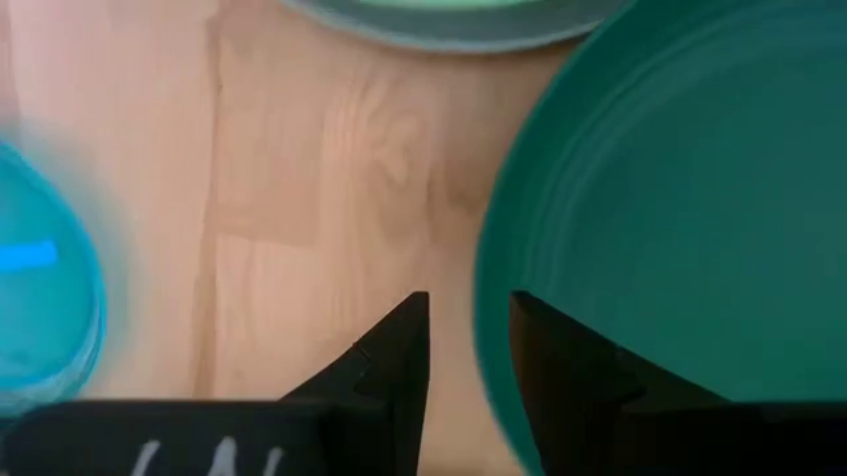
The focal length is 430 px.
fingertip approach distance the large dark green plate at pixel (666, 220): 6.4 centimetres
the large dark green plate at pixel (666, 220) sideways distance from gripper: right 8.3 centimetres
